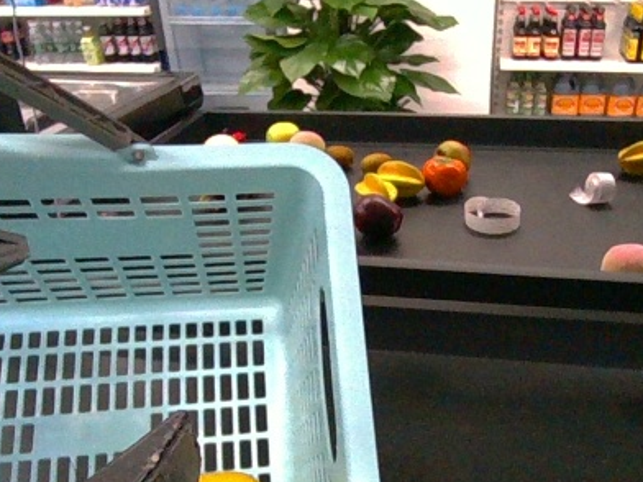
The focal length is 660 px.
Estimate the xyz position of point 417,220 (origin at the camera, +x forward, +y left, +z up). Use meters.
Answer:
(1.168, -0.174, 0.036)

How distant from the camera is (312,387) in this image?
46.0cm

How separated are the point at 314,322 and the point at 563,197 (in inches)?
35.31

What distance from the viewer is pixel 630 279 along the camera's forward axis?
2.684 ft

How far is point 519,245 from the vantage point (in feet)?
3.466

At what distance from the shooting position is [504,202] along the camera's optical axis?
114.7 cm

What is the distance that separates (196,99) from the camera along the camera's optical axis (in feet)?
5.453

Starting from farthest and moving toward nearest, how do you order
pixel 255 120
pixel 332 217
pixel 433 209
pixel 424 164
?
pixel 255 120 → pixel 424 164 → pixel 433 209 → pixel 332 217

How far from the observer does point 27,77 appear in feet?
1.131

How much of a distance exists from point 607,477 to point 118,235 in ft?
1.694

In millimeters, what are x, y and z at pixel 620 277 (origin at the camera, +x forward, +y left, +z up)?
(824, -396, -48)

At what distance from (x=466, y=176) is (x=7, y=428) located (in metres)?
0.949

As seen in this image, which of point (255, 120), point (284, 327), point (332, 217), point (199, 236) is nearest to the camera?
point (332, 217)

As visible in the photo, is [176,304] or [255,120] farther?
[255,120]

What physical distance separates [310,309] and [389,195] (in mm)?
776

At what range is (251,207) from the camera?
45.1cm

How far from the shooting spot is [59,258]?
1.614ft

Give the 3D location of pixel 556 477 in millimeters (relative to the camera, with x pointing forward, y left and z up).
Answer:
(632, -240, -242)

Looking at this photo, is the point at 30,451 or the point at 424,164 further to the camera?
the point at 424,164

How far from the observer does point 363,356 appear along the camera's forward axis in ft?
1.214

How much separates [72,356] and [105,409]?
0.171 ft

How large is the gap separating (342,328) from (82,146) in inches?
7.20
